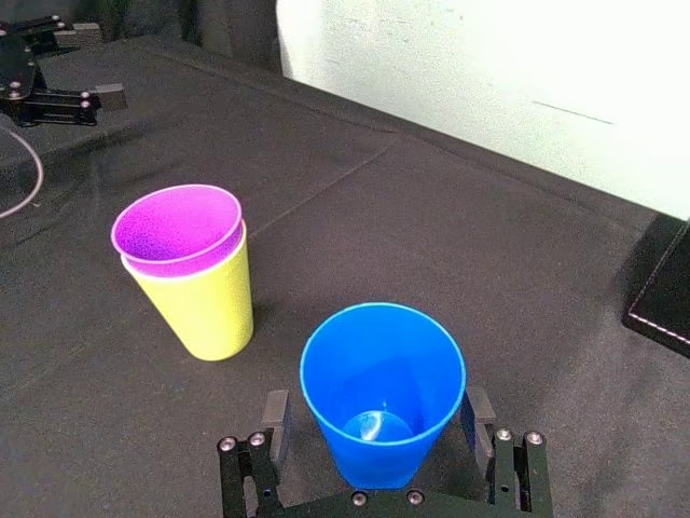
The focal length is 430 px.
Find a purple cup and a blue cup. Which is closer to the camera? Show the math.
Purple cup: pixel (178, 231), depth ≈ 24.3 cm
Blue cup: pixel (382, 369), depth ≈ 21.3 cm
Compare the depths: 21.3 < 24.3
Closer to the camera: blue cup
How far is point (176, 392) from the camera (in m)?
0.248
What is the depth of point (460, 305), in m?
0.294
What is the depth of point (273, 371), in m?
0.258
